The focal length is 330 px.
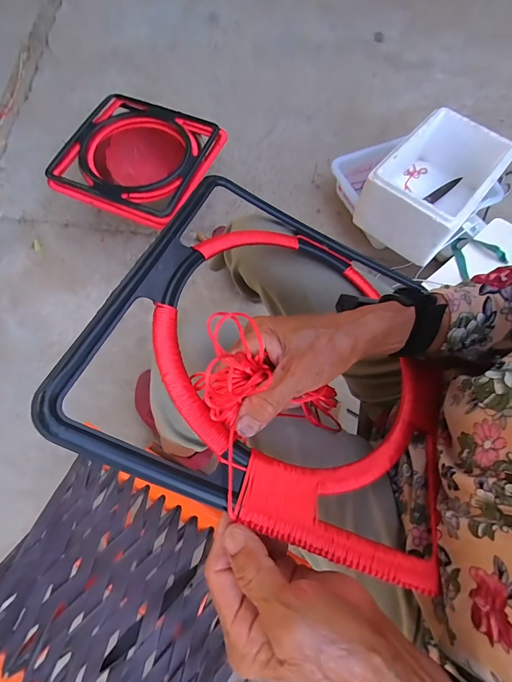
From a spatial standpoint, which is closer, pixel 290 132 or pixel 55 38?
pixel 290 132

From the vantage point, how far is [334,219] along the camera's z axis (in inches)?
36.00

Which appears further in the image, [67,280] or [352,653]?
[67,280]

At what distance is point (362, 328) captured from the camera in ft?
0.81

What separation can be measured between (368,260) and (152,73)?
3.912 feet

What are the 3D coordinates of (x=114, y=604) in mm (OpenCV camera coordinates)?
(-149, 280, 366)

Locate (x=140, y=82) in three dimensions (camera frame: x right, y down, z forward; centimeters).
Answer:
(-40.0, -89.8, 113.0)

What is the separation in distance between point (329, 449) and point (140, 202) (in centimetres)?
73.0

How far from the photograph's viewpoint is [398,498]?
0.32m

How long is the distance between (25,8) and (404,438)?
6.945ft

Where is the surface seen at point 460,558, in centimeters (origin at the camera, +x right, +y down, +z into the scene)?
(14.3, 15.2, 23.4)

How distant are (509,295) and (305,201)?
0.76 metres

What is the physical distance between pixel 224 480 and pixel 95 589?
0.877ft

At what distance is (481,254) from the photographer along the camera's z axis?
0.80 metres

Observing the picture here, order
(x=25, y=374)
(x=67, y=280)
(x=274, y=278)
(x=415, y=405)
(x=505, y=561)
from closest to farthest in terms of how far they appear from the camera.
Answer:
(x=505, y=561) → (x=415, y=405) → (x=274, y=278) → (x=25, y=374) → (x=67, y=280)

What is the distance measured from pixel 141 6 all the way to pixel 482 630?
5.973 feet

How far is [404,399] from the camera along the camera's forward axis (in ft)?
1.08

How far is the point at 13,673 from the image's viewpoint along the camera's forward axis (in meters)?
0.34

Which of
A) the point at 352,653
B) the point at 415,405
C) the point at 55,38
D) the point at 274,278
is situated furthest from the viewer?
the point at 55,38

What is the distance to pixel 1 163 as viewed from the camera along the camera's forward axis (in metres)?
0.98

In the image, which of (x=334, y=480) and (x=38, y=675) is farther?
(x=38, y=675)

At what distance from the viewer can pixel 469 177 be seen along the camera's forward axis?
0.82 meters

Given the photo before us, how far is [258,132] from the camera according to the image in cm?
108.4
